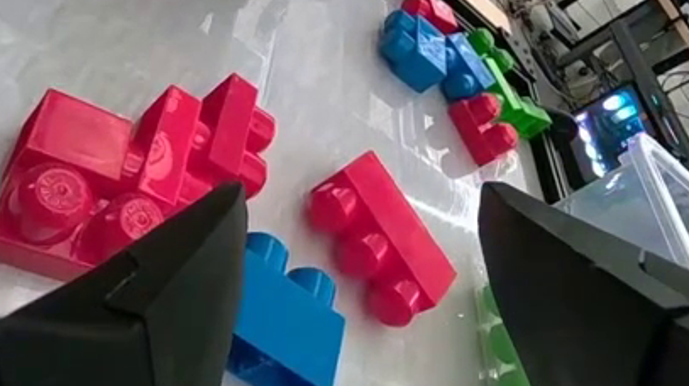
TCP correction for the red block @ (381, 237) (inches; positive means right and down)	(+1, +5)
the blue block @ (288, 310) L/R of the fingertips	left
Vertical fingertip aim correction toward the blue block @ (288, 310) (wrist cam)	down
